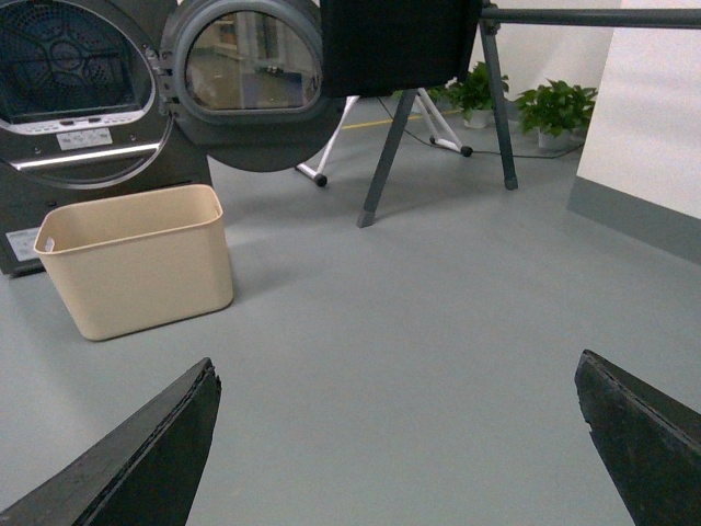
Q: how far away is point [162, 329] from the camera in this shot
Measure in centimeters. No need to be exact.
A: Point [162, 329] sits about 98 centimeters away.
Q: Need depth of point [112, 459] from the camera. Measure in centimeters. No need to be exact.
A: Maybe 7 centimeters.
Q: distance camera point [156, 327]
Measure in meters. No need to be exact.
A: Depth: 1.02 meters.
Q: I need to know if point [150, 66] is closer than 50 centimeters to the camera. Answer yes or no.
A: no
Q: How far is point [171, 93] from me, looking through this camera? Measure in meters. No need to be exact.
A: Depth: 1.05 meters.
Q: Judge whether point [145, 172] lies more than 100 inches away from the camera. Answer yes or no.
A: no
